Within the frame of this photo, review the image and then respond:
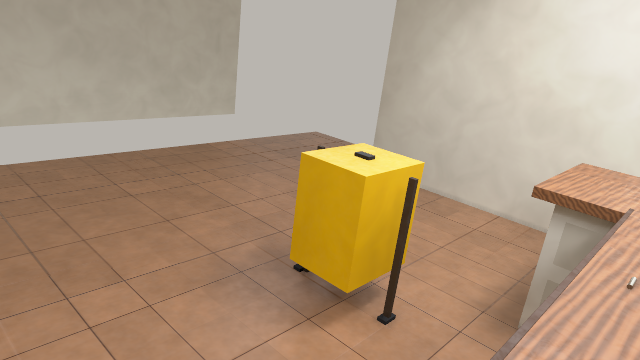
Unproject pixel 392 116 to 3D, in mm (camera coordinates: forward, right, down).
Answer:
(4973, 811, -710)

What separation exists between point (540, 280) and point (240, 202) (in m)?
2.398

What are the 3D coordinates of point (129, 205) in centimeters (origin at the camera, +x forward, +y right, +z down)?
(352.6, -151.1, 20.2)

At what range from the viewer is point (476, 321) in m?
2.582

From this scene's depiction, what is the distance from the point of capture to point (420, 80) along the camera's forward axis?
466.9 cm

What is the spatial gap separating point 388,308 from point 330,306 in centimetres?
33.2

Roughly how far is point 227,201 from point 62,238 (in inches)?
51.26

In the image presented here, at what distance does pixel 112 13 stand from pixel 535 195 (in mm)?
5502

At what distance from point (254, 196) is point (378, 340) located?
2.058 m

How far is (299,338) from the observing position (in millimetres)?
2253

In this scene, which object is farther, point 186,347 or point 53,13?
point 53,13

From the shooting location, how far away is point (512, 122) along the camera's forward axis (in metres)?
4.095

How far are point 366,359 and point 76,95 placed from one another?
5.187 meters

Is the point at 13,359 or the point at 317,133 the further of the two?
the point at 317,133

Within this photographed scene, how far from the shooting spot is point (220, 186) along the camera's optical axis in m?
4.171

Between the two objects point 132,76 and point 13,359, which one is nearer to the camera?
point 13,359

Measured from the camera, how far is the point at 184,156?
4.921m

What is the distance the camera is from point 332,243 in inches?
91.08

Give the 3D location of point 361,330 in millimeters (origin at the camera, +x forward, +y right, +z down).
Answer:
(2375, 222, 804)

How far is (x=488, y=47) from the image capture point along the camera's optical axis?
414.0cm

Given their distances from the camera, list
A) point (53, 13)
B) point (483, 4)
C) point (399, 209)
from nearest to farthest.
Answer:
point (399, 209) → point (483, 4) → point (53, 13)

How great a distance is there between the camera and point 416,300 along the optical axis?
2718mm

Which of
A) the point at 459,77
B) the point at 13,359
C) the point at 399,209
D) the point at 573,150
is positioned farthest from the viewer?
the point at 459,77
